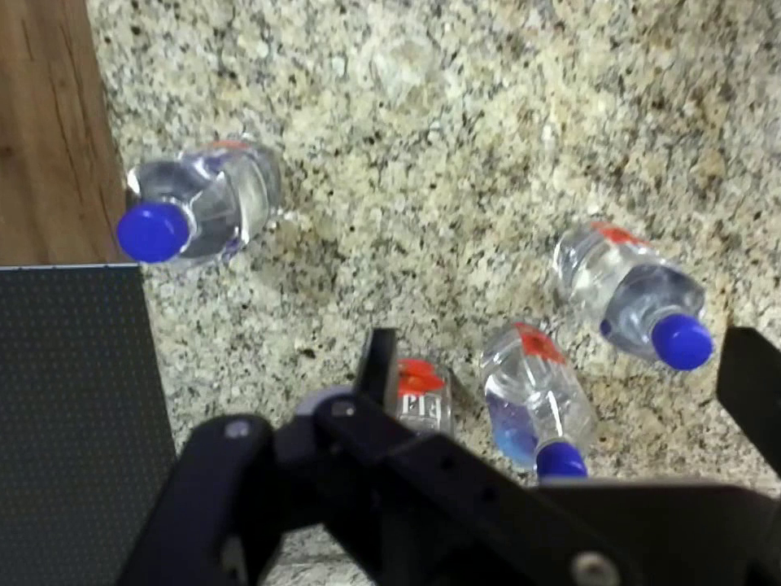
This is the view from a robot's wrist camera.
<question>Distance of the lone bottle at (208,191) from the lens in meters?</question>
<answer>0.332</answer>
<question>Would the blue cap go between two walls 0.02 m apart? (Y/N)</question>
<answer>N</answer>
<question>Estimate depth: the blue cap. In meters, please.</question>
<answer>0.337</answer>
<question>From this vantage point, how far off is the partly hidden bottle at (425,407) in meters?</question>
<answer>0.442</answer>
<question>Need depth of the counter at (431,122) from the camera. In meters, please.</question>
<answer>0.463</answer>
